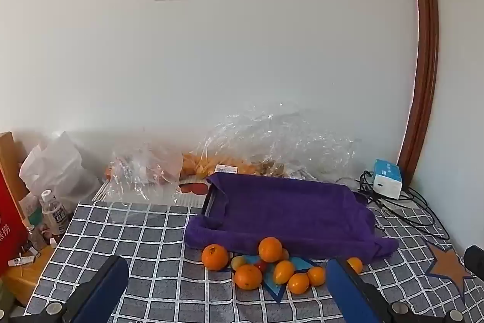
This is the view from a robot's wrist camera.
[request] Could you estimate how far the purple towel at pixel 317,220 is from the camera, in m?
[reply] 0.465 metres.
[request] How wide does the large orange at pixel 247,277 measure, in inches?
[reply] 1.5 inches.
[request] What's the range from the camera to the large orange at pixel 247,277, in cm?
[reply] 32.3 centimetres.
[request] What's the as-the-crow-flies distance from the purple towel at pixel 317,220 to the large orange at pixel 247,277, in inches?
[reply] 8.8 inches.
